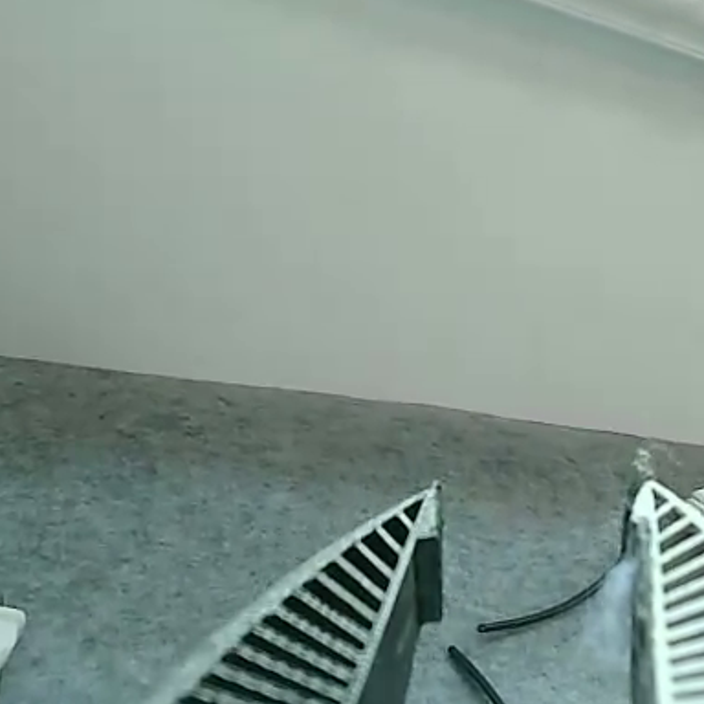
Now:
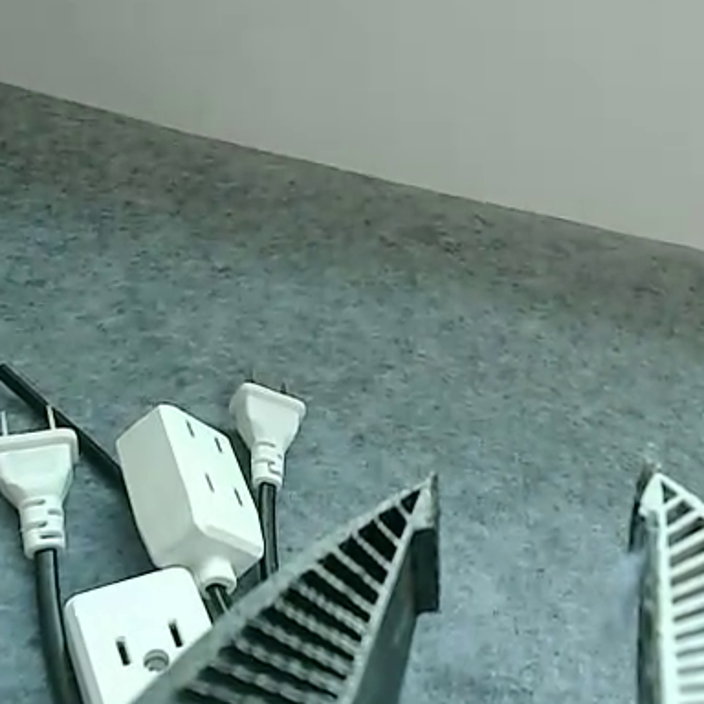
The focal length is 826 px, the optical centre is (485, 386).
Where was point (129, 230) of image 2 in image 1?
out of view
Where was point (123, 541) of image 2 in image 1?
out of view
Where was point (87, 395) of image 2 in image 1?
out of view
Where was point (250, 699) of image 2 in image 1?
on the gripper
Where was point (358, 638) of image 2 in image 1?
on the gripper
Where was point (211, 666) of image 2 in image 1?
on the gripper
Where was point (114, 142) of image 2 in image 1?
out of view
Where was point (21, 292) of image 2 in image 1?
out of view
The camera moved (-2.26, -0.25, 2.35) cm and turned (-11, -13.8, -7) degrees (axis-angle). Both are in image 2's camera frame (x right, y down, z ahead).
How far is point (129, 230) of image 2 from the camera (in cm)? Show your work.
Match in image 1: out of view, so can't triangulate
Depth: about 34.1 cm
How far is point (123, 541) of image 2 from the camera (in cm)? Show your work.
Match in image 1: out of view, so can't triangulate
Depth: about 22.7 cm
